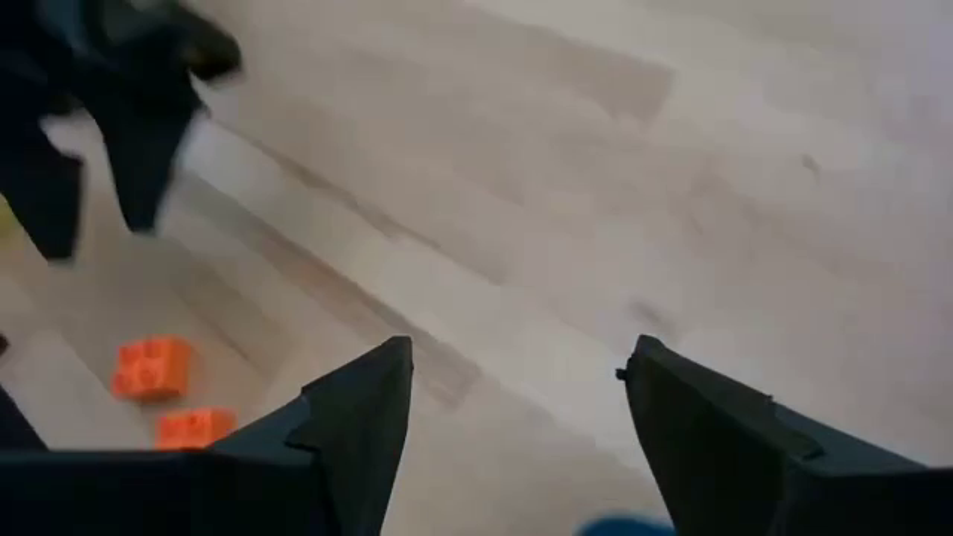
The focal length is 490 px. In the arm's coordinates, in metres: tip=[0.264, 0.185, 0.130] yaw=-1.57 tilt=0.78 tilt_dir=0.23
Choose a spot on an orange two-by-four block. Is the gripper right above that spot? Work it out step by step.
Orange two-by-four block: pixel (151, 378)
Where the gripper would land: (564, 418)
Error right in the picture ≈ -0.227 m
Error up in the picture ≈ 0.022 m
Picture right, in the arm's axes = (cos(yaw), sin(yaw)) = (cos(-1.57), sin(-1.57)) = (0.001, -1.000)
Picture up, in the arm's axes = (-sin(yaw), cos(yaw)) = (1.000, 0.001)
Move = error right × picture right + error up × picture up = -0.227 × (0.001, -1.000) + 0.022 × (1.000, 0.001) = (0.022, 0.227) m
Target = tip + move = (0.264, 0.185) + (0.022, 0.227) = (0.286, 0.412) m
Distance to move = √(0.022² + 0.227²) = 0.228 m
Lined up (within 0.02 m)? 0.228 ≥ 0.02, so no
